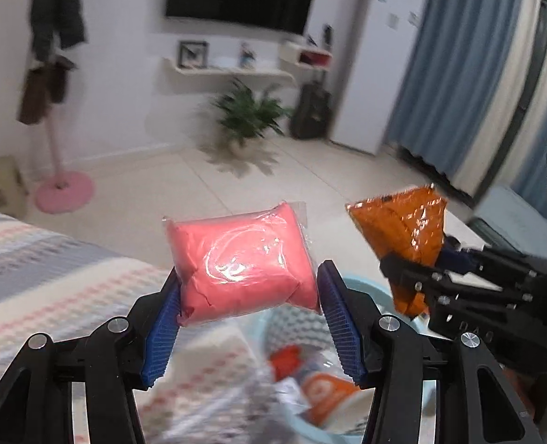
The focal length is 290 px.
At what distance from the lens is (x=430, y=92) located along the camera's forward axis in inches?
82.67

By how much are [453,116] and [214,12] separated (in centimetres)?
203.7

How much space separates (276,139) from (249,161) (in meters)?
0.478

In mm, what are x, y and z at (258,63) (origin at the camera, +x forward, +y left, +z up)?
(1815, 92, 1113)

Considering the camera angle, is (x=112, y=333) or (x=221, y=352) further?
(x=221, y=352)

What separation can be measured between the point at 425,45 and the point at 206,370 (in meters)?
2.787

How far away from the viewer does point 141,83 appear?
55.34 inches

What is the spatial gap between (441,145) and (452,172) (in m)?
0.267

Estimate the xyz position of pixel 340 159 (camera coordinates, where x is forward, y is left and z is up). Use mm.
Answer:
(2315, -563, 515)

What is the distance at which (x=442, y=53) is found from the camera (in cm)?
186.7

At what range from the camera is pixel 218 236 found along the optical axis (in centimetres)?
11.2

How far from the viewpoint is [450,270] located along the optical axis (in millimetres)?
186

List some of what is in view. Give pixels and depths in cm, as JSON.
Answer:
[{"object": "pink plastic-wrapped pouch", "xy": [241, 262], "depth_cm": 10.8}]

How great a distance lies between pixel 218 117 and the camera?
1900 millimetres

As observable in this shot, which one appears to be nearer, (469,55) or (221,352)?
(221,352)

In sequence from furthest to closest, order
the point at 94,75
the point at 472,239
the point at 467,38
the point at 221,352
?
1. the point at 467,38
2. the point at 94,75
3. the point at 472,239
4. the point at 221,352

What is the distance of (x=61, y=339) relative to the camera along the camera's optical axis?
0.188 metres

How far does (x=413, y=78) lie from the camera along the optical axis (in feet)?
7.033
